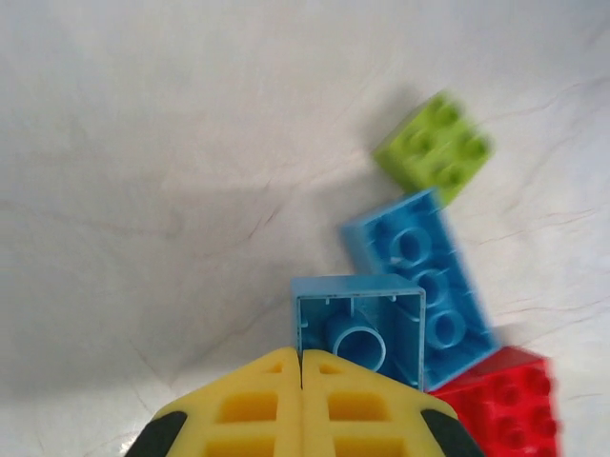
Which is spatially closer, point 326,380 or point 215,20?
point 326,380

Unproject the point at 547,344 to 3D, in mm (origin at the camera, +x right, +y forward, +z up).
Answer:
(112, 167, -52)

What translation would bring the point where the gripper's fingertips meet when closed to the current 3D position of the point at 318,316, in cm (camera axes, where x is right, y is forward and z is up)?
(0.5, 1.2, 1.1)

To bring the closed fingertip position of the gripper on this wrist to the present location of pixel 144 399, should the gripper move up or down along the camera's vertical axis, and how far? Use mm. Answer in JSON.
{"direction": "down", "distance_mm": 24}

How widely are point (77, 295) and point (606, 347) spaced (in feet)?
0.744

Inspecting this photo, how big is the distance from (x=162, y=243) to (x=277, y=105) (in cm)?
6.7

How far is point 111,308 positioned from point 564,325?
0.191m

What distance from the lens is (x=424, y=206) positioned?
0.430ft

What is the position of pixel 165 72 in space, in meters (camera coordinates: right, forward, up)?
(-0.048, 0.134, 0.056)

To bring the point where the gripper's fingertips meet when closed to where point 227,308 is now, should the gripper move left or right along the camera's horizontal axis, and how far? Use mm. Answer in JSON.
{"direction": "left", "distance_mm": 27}

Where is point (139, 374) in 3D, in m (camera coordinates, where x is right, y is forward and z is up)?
(-0.055, 0.128, -0.050)

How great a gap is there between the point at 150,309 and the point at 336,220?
7.5 cm

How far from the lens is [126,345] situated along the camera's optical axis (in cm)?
12.8

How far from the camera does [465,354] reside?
0.132 m

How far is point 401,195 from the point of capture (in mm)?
152

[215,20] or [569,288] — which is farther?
[569,288]

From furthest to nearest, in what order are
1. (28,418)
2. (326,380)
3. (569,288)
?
1. (569,288)
2. (28,418)
3. (326,380)

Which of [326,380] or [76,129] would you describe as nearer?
[326,380]

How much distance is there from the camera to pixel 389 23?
0.154 metres

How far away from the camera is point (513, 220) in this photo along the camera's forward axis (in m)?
0.165

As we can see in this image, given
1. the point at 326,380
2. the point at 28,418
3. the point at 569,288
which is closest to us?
the point at 326,380

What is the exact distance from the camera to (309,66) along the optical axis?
0.146 m

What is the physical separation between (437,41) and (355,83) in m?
0.044

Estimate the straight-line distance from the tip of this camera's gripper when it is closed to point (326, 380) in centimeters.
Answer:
2.1

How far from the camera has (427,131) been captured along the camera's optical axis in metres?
0.133

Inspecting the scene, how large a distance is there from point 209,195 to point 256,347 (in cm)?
5.8

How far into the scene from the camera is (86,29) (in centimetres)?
12.8
